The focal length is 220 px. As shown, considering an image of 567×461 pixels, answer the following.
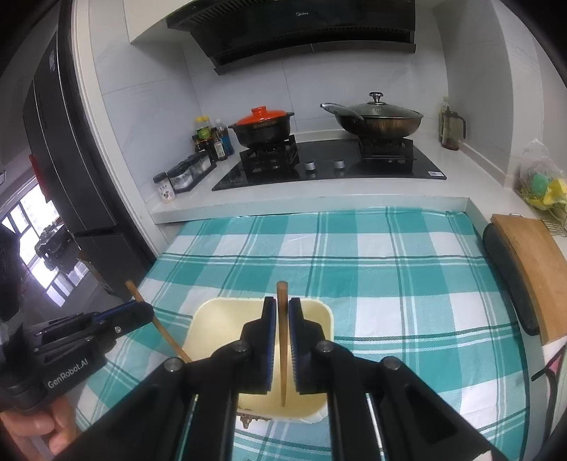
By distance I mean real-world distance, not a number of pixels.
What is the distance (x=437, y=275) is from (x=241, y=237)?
0.451m

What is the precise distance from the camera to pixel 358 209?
509 millimetres

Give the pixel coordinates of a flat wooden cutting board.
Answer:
(532, 262)

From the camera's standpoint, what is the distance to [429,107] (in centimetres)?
66.4

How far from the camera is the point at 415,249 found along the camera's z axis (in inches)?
15.18

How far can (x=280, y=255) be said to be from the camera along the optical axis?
46.4cm

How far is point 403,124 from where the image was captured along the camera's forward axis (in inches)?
19.19

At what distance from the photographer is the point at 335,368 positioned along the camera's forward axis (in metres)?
0.064

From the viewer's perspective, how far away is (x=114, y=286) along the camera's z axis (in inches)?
48.53

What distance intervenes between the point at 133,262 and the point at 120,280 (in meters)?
0.427

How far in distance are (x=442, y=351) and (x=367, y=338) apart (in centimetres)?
12.7

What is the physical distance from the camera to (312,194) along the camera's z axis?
1.736ft

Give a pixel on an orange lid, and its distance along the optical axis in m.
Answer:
(260, 115), 0.651 m

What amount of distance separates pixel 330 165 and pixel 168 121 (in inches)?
27.10

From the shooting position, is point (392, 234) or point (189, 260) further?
point (189, 260)

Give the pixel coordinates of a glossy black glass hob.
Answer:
[329,163]

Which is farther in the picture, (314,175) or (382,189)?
(314,175)

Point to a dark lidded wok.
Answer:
(377, 118)

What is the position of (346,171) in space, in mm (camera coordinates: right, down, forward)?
(191, -214, 585)

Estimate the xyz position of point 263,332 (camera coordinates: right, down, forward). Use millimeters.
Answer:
(-7, 35, 83)

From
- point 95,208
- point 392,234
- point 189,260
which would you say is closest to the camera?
point 392,234
